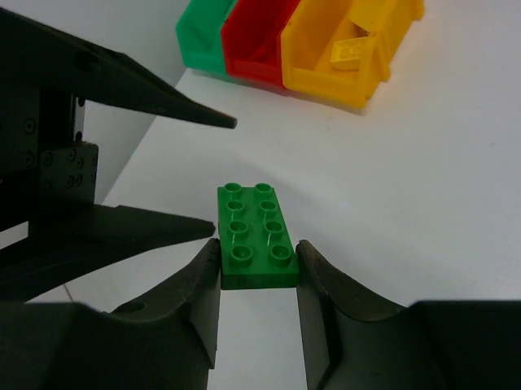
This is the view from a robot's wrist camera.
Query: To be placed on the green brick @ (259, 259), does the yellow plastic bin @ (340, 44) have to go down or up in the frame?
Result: down
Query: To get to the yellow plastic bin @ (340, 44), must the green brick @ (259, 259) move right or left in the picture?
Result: right
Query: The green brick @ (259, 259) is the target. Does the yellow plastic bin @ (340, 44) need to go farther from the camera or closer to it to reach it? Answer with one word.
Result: closer
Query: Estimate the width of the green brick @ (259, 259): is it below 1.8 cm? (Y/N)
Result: N
